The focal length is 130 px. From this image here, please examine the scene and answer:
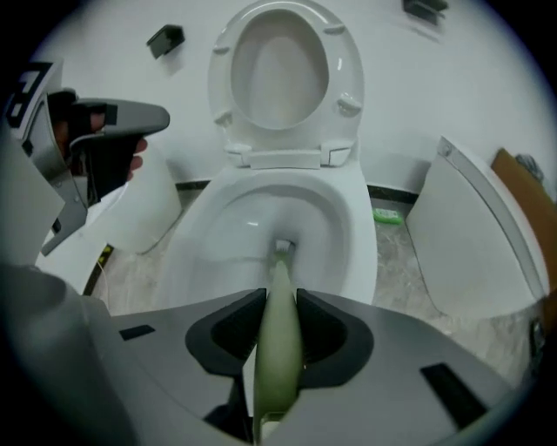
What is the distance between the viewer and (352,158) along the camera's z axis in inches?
11.79

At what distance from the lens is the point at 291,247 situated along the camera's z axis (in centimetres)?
43.7

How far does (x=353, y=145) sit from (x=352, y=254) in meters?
0.268

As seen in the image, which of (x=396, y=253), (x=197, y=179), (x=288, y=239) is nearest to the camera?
(x=288, y=239)

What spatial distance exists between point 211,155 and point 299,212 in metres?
0.751

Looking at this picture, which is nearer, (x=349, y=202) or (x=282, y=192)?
(x=349, y=202)

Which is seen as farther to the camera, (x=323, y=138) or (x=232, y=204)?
(x=232, y=204)

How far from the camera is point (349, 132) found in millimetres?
233

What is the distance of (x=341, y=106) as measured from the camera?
202mm

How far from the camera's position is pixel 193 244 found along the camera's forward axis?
0.739 ft

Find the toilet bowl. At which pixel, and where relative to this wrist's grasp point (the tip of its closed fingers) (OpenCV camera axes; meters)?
[218,219], offset (-0.141, -0.064, 0.184)

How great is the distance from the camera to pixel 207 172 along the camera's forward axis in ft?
2.841

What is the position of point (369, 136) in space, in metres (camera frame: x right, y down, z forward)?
(0.437, -0.434, 0.508)

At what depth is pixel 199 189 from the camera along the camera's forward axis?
100.1cm

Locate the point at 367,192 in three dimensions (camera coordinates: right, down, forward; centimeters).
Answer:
(17.3, -6.3, 23.1)

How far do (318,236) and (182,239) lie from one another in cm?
30.8

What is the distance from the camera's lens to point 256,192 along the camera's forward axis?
346 millimetres

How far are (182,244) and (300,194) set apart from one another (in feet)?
0.972

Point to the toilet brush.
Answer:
[280, 271]
